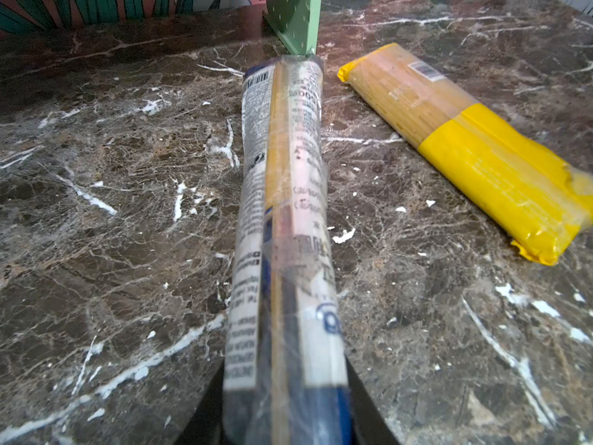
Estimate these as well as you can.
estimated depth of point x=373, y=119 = 28.3 cm
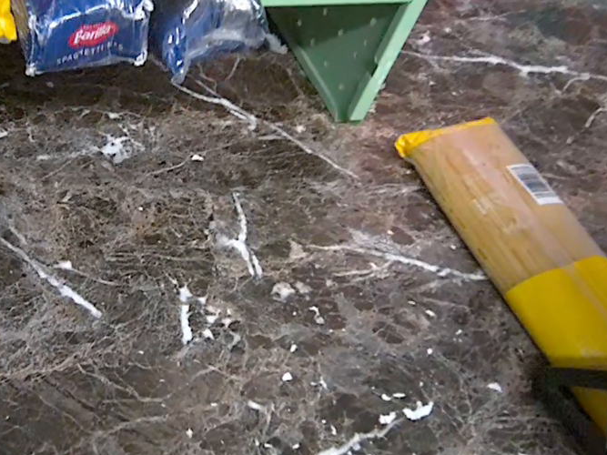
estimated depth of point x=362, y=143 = 54.6 cm
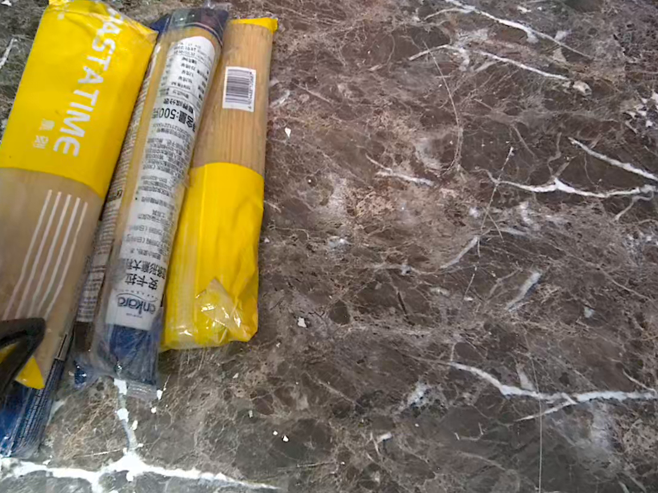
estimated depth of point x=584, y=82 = 43.0 cm
